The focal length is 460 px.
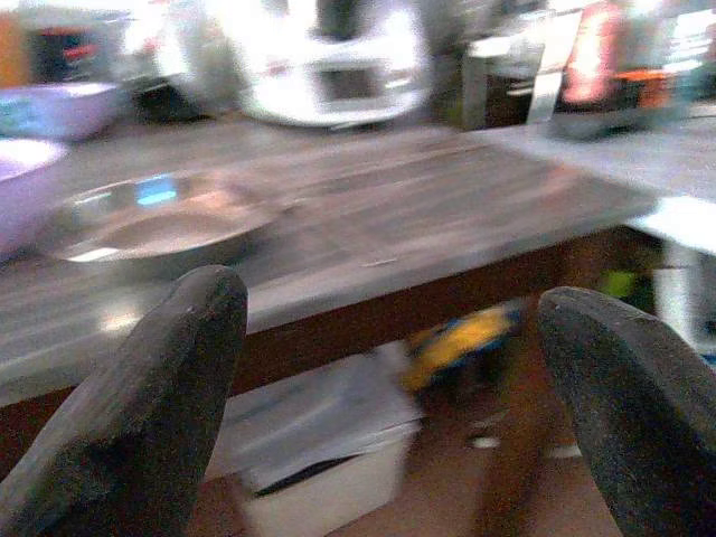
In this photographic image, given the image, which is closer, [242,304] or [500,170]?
[242,304]

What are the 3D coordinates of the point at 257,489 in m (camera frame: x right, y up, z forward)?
(-0.165, -0.357, 0.730)

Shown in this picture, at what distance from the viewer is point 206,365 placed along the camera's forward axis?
77 millimetres

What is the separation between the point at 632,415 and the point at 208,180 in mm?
367

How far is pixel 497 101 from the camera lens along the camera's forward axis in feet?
2.888

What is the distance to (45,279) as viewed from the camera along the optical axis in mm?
296

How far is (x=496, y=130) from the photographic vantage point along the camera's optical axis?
0.667 meters

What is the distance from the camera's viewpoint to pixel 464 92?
91.0 cm

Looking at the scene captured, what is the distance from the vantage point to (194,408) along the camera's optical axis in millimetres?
73

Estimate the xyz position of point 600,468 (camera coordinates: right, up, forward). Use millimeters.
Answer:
(42, -35, 78)

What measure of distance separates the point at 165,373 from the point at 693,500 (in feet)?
0.245

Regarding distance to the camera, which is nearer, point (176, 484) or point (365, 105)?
point (176, 484)

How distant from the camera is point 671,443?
0.063 m

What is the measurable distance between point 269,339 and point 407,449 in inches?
33.24

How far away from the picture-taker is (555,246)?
0.403 metres

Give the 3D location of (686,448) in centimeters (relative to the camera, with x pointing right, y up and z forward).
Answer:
(4.4, -2.4, 6.1)

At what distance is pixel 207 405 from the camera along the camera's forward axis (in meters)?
0.080

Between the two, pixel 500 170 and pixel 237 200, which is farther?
pixel 500 170

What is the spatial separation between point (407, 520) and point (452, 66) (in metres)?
0.926

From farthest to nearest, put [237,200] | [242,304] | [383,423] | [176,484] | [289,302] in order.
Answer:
[383,423]
[237,200]
[289,302]
[242,304]
[176,484]

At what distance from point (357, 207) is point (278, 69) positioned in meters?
0.357

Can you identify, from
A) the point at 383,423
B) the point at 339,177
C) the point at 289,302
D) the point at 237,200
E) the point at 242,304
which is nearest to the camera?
the point at 242,304

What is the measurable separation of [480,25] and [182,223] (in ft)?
2.455
